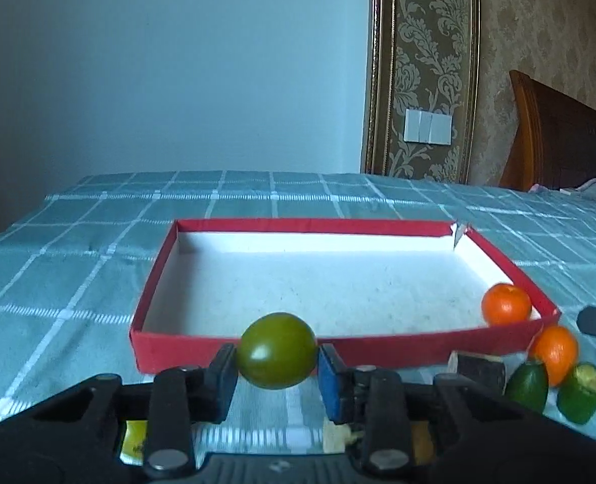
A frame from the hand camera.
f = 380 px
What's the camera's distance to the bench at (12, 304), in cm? 26.0
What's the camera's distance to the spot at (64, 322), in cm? 25.0
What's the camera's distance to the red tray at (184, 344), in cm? 20.1
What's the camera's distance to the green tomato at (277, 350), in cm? 13.4
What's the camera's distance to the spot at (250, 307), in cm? 29.1
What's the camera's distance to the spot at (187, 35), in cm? 76.2
